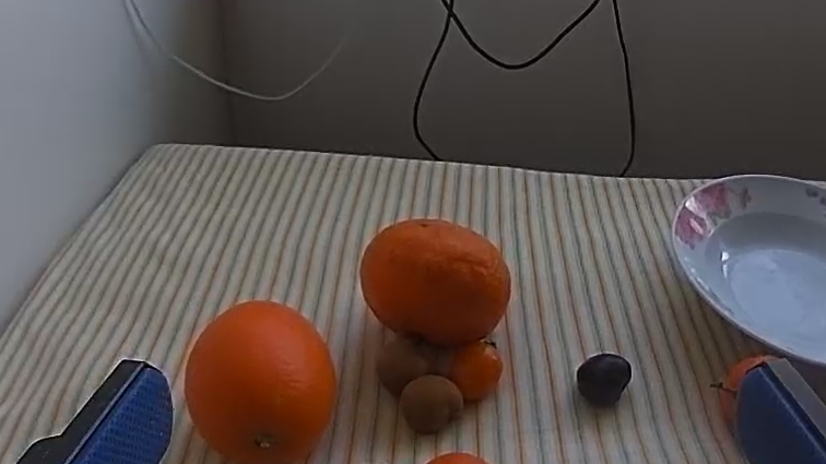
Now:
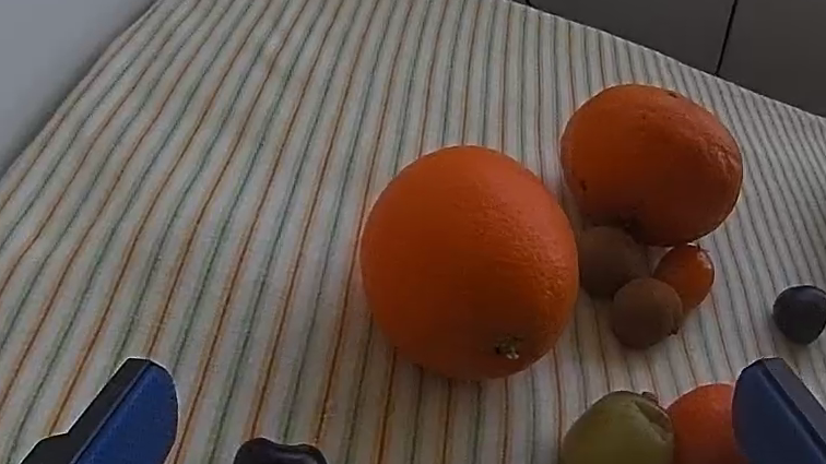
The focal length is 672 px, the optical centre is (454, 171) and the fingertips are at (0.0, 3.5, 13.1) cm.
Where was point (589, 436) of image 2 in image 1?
out of view
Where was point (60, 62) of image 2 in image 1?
[9, 285]
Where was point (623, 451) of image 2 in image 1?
out of view
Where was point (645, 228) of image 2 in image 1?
[428, 336]
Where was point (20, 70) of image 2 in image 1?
out of view
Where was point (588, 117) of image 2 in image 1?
[366, 258]
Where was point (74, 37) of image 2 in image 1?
[17, 264]
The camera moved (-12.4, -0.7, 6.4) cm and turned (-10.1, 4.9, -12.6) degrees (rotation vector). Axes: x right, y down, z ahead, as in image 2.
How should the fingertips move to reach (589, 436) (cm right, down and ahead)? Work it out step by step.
In image 1: out of view, so can't triangulate
Depth by eye ≈ 17.7 cm
Right of the camera ≈ 3.8 cm
Down from the camera ≈ 7.5 cm
Offset = (right, down, depth) − fingertips = (3.8, 7.5, 17.7) − (0.0, 3.5, 13.1) = (3.8, 4.0, 4.6) cm
Is that point where the fingertips would close? no
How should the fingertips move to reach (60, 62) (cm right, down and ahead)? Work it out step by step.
In image 1: (9, 285)
Lens distortion: too large to triangulate
Depth by eye ≈ 24.4 cm
Right of the camera ≈ -16.5 cm
Down from the camera ≈ -4.6 cm
Offset = (right, down, depth) − fingertips = (-16.5, -4.6, 24.4) − (0.0, 3.5, 13.1) = (-16.5, -8.1, 11.3) cm
Is that point where the fingertips would close? no
